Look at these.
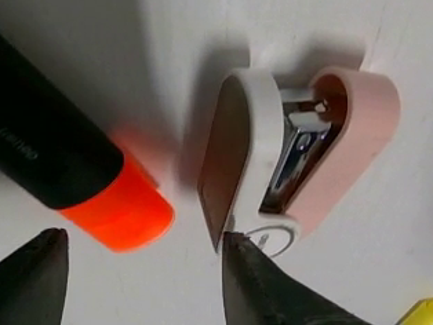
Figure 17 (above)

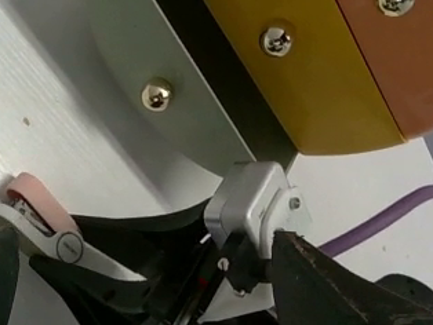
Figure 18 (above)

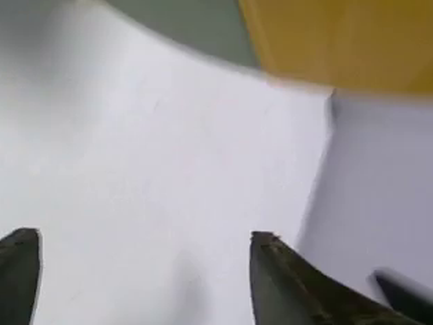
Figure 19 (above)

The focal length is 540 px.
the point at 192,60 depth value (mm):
384
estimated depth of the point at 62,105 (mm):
257
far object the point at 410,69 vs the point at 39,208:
point at 39,208
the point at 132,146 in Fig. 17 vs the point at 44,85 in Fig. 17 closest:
point at 44,85 in Fig. 17
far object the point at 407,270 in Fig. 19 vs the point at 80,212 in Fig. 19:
point at 407,270 in Fig. 19
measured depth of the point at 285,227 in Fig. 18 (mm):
251
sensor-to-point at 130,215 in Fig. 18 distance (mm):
415
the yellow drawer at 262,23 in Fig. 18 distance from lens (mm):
344
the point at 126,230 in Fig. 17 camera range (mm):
160
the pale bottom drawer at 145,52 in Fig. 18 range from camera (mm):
353
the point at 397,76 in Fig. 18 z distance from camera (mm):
337
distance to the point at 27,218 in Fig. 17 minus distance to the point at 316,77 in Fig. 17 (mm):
24
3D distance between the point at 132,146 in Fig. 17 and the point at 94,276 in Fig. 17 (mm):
77
